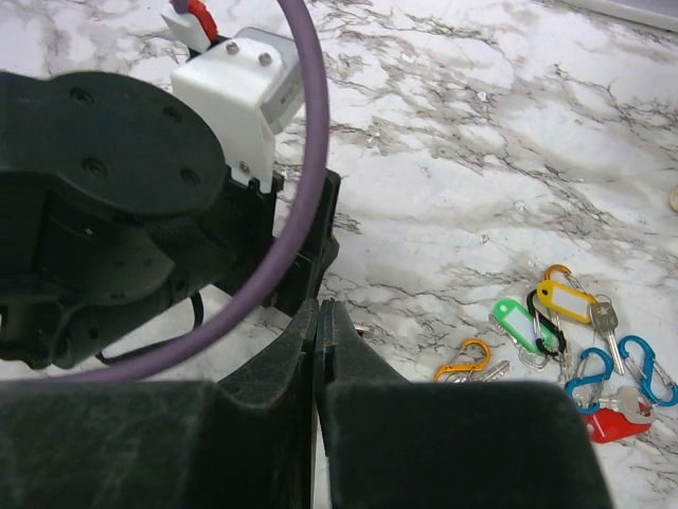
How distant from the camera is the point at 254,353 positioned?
324mm

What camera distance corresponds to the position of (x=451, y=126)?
38.9 cm

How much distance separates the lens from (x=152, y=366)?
13.9 centimetres

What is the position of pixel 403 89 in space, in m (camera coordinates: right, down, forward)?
(0.061, -0.164, 0.410)

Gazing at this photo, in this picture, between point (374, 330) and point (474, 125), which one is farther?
point (474, 125)

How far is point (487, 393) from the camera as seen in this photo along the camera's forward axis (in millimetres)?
34

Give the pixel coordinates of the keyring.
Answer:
[593, 367]

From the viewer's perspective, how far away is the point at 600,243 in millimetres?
337

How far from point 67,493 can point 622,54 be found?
52.8 cm

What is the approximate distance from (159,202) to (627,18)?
0.52 metres

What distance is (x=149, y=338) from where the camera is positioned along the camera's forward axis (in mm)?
334

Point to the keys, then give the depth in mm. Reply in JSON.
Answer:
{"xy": [566, 301], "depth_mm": 309}

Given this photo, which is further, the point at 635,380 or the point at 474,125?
the point at 474,125

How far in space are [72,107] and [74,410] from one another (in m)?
0.12

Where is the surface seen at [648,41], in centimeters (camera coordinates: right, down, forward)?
(30.7, -21.4, 41.2)

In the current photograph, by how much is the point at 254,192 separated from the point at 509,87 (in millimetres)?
305

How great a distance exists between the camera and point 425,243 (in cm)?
34.8

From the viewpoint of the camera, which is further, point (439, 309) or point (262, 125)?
point (439, 309)

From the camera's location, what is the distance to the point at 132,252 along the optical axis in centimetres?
13.4

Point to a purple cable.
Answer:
(310, 129)
